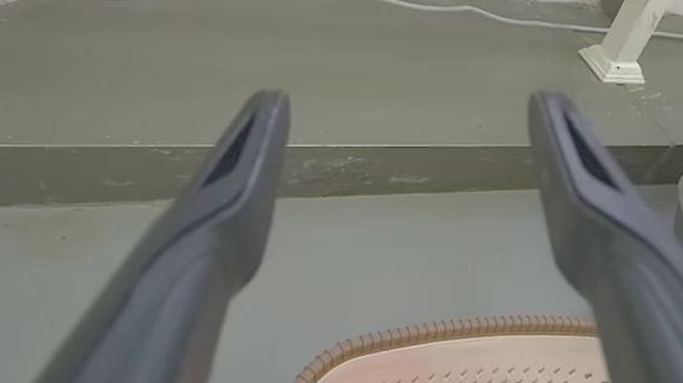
which farther the point at (x=204, y=224) or the point at (x=171, y=33):
The point at (x=171, y=33)
the point at (x=592, y=240) camera range:
81 millimetres
the point at (x=492, y=123) distance from viewpoint:
677 millimetres
distance from camera to the point at (x=636, y=143):
701 millimetres
the point at (x=47, y=312) depth value:
523 millimetres
depth at the point at (x=278, y=4):
768 millimetres
